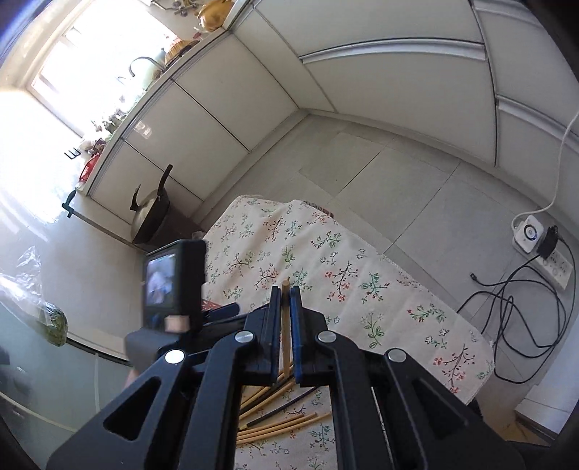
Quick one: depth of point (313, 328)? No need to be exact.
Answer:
8 cm
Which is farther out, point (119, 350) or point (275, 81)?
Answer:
point (275, 81)
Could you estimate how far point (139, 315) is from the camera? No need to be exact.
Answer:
75 cm
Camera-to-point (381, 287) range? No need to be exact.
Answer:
27 cm
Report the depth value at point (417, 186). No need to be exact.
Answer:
58 cm
